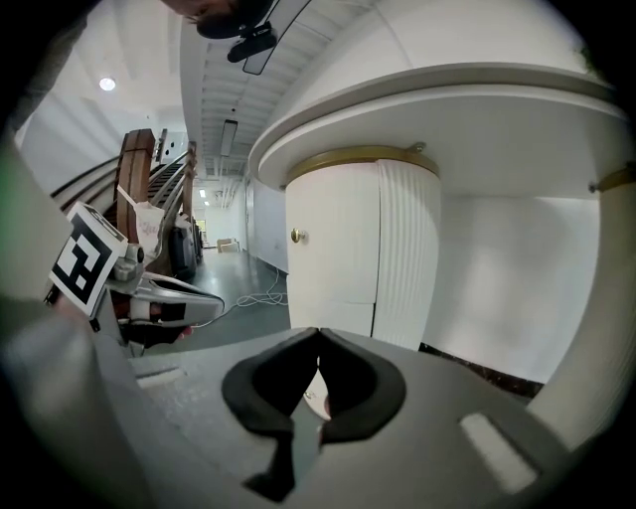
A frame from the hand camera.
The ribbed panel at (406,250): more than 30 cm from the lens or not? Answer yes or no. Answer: No.
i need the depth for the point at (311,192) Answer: 24.8 cm.
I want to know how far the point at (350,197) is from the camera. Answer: 21.9 cm.
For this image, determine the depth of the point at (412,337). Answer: 28.3 cm.
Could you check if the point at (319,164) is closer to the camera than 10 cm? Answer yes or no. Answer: No.
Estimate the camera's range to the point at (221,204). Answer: 410.9 cm.
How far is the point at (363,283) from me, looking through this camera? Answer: 23.8 cm.
